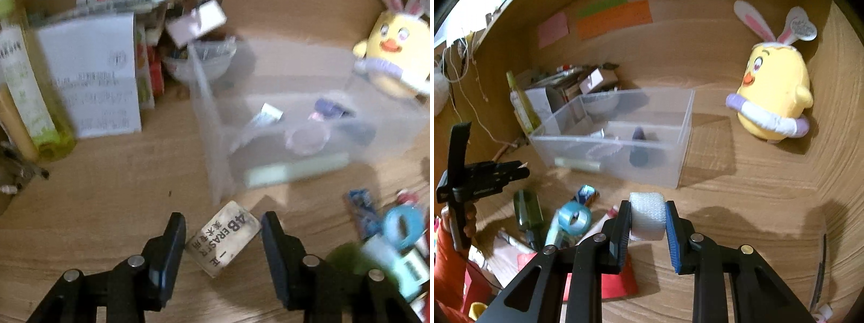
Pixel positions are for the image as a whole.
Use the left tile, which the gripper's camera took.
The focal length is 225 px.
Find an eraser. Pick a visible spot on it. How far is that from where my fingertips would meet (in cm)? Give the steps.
Where the fingertips would meet: pixel (224, 221), depth ≈ 13.1 cm
Eraser: pixel (222, 242), depth ≈ 11.7 cm
Forward = object depth − fingertip depth = 11.7 − 13.1 = -1.4 cm
Right of the fingertips ≈ 0.0 cm
Down from the fingertips ≈ 0.9 cm
Total distance = √(forward² + right² + down²) = √((-1.4)² + 0.0² + 0.9²) = 1.7 cm
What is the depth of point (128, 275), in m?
0.07
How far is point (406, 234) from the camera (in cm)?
13.9
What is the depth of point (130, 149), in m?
0.22
